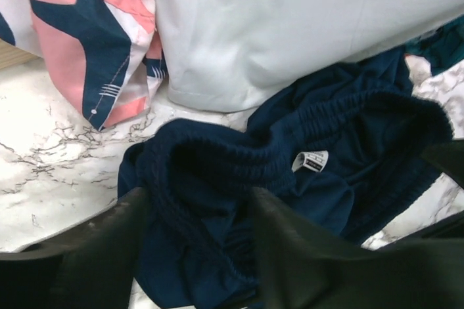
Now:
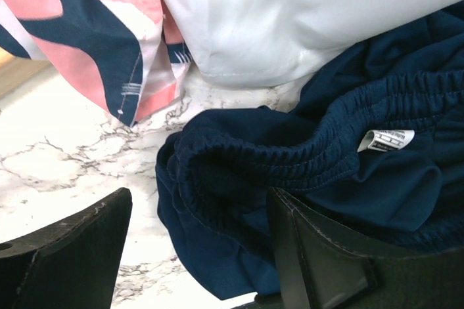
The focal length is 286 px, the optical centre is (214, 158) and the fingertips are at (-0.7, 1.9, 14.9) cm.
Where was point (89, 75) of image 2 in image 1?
[75, 68]
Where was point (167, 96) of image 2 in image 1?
[136, 107]
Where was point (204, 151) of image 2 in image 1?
[185, 141]
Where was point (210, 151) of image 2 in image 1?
[190, 142]
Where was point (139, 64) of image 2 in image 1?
[124, 67]
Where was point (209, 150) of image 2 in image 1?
[189, 140]
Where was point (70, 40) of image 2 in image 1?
[73, 29]
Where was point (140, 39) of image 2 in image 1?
[133, 43]
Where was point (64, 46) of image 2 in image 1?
[64, 33]
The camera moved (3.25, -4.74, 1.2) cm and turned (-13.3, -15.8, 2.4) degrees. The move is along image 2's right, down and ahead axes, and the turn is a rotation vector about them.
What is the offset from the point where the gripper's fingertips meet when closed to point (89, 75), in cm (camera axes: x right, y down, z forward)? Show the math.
In image 1: (75, 68)
Lens distortion: small
Without the rotation = (75, 68) rotated by (13.3, 15.8, -2.4) degrees = (150, 5)
Parallax in y = 5 - 75 = -70 px
Pixels from centre = 5 - 158 = -153 px
Depth = (focal length * move down - pixels from centre * move ahead) / parallax = (286 * (-4.74) - (-153) * 1.2) / (-70) = (-1355.64 - (-183.6)) / (-70) = -1172.04 / (-70) = 16.7 cm
Right of the camera = (x - centre x) * depth / focal length = (89 - 214) * 16.7 / 286 = -7.3 cm
Down from the camera = (y - centre y) * depth / focal length = (75 - 158) * 16.7 / 286 = -4.8 cm
Offset = (right, down, depth) - fingertips = (-7.3, -4.8, 16.7) - (-0.7, 1.9, 14.9) = (-6.6, -6.7, 1.8) cm
Would the fingertips close on that exact spot? no
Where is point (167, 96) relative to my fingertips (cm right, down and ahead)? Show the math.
In image 1: (136, 107)
Lens distortion: small
Without the rotation = (136, 107) rotated by (13.3, 15.8, -2.4) degrees = (211, 39)
Parallax in y = 39 - 96 = -57 px
Pixels from centre = 39 - 158 = -119 px
Depth = (focal length * move down - pixels from centre * move ahead) / parallax = (286 * (-4.74) - (-119) * 1.2) / (-57) = (-1355.64 - (-142.8)) / (-57) = -1212.84 / (-57) = 21.3 cm
Right of the camera = (x - centre x) * depth / focal length = (167 - 214) * 21.3 / 286 = -3.5 cm
Down from the camera = (y - centre y) * depth / focal length = (96 - 158) * 21.3 / 286 = -4.6 cm
Offset = (right, down, depth) - fingertips = (-3.5, -4.6, 21.3) - (-0.7, 1.9, 14.9) = (-2.8, -6.5, 6.4) cm
Would the fingertips close on that exact spot? no
